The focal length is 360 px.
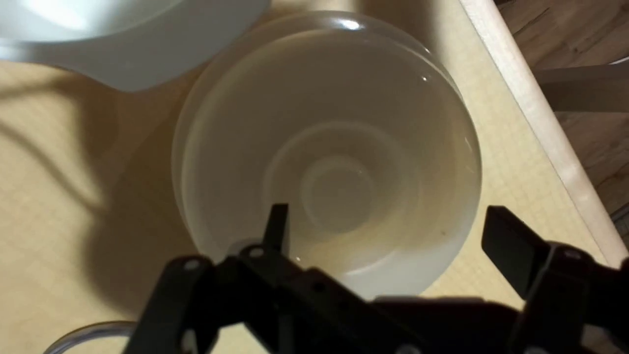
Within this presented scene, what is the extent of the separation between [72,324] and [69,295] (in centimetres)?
2.4

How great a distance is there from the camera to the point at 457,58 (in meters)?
0.241

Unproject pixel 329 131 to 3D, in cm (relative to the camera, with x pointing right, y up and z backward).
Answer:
(0.7, 2.7, -20.6)

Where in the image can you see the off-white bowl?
(147,58)

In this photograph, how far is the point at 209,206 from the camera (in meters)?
0.203

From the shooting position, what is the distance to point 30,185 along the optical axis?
0.230 m

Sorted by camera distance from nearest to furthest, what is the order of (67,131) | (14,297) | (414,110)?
(414,110) < (67,131) < (14,297)

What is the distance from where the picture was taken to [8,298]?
248 mm

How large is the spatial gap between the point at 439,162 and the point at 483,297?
0.154m

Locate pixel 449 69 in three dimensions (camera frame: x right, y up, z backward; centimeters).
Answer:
(8.9, 7.3, -24.2)

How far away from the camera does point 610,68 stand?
31.0cm

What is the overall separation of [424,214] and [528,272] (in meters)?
0.089

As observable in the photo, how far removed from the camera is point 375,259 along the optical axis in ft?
0.721

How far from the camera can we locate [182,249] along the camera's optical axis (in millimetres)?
253

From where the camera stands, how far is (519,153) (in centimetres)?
26.5

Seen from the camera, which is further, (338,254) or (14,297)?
(14,297)

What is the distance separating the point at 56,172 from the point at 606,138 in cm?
145.7

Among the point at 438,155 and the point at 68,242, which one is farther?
the point at 68,242
